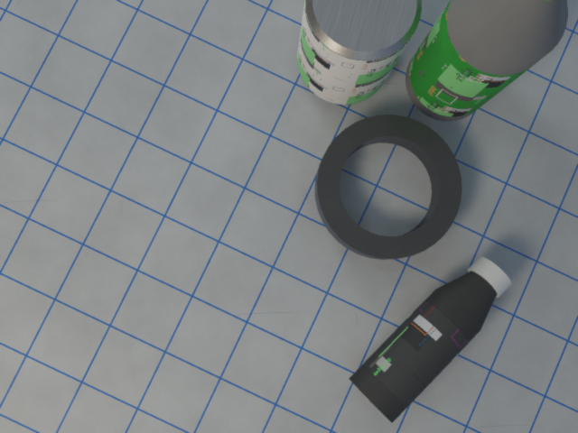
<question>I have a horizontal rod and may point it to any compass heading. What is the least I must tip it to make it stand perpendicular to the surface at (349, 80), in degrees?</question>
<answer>0°</answer>
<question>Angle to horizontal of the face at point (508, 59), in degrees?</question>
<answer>62°</answer>
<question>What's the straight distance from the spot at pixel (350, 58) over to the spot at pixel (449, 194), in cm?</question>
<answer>14.0 cm</answer>
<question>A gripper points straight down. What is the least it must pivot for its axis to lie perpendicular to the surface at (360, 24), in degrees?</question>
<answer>0°</answer>
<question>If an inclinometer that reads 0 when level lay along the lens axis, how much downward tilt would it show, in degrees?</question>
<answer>84°</answer>
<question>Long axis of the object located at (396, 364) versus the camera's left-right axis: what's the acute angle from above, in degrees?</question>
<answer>45°</answer>
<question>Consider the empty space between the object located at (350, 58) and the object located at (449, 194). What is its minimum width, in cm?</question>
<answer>1.7 cm</answer>
